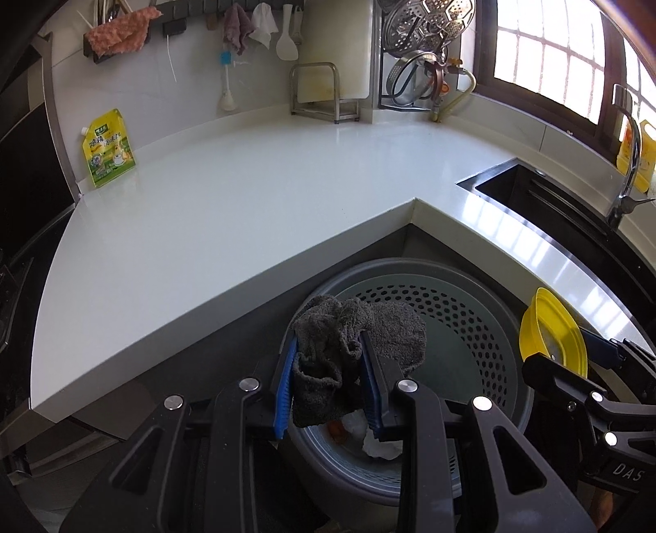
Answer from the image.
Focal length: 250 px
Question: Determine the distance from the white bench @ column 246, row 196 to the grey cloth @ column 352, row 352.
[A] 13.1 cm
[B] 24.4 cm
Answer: [B]

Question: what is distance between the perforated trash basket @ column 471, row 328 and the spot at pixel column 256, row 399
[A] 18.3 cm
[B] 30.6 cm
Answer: [B]

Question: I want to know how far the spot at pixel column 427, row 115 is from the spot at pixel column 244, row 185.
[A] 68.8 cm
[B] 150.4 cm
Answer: [A]

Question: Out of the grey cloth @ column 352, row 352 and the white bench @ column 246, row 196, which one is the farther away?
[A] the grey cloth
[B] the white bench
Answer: [B]

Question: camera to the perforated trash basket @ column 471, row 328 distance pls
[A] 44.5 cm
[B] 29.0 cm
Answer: [B]

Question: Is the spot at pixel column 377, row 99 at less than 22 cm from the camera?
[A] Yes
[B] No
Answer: [B]

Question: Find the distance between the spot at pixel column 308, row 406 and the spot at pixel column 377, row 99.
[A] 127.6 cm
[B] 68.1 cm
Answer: [B]

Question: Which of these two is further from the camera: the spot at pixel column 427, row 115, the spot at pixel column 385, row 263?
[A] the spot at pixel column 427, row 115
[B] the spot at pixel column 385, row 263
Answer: [A]

